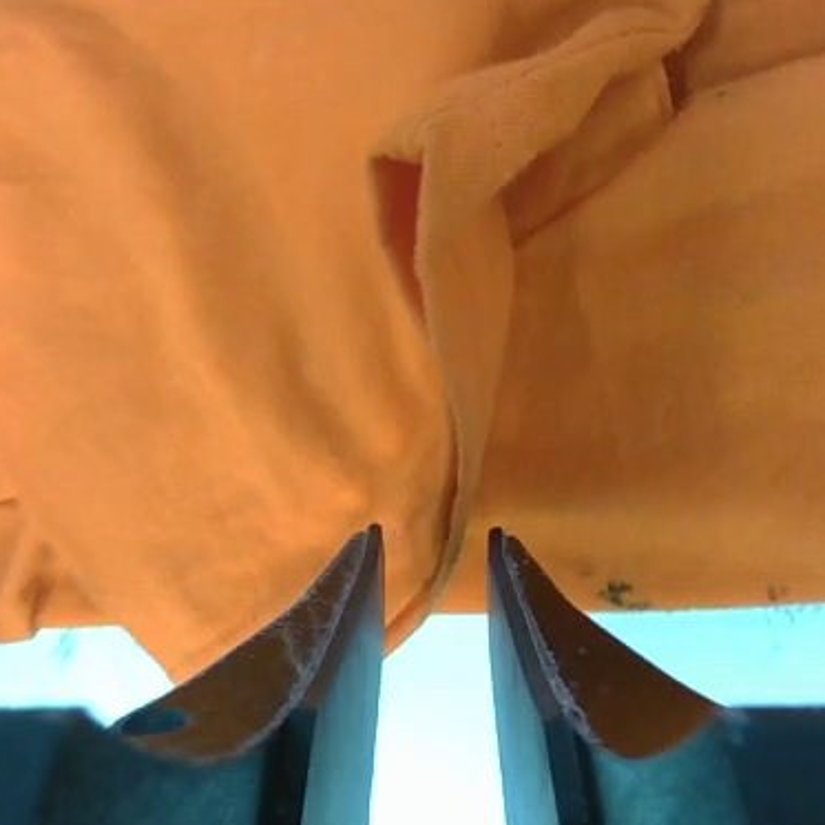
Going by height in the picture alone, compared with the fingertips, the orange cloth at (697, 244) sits higher.
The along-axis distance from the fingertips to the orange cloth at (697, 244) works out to 3 cm.
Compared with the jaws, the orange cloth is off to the right.
